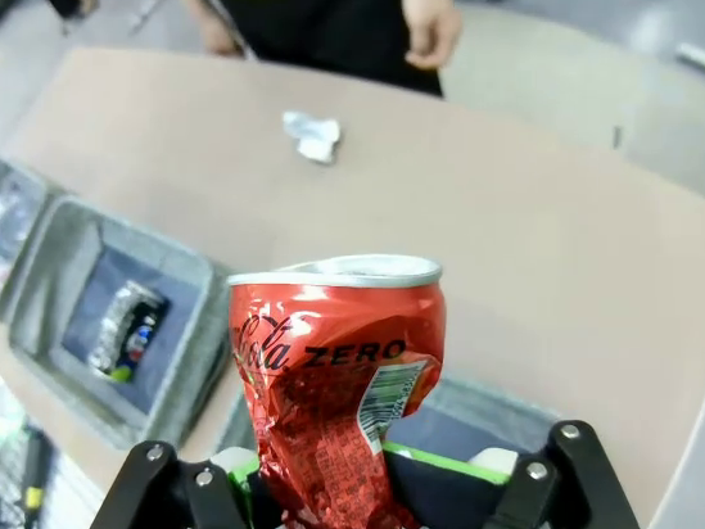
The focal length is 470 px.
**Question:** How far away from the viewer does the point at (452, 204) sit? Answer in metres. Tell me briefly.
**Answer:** In this image, the depth of the point at (452, 204) is roughly 0.468 metres.

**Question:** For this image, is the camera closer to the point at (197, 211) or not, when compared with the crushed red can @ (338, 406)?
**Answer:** nope

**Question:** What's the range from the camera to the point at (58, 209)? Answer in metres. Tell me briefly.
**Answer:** The camera sees the point at (58, 209) at a depth of 0.514 metres.

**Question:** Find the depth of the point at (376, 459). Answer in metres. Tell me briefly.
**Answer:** The camera is separated from the point at (376, 459) by 0.108 metres.

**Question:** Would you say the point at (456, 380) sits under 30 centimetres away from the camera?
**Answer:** nope

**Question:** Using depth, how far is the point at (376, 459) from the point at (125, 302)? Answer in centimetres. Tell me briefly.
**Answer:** distance from the point at (376, 459) to the point at (125, 302) is roughly 45.1 centimetres

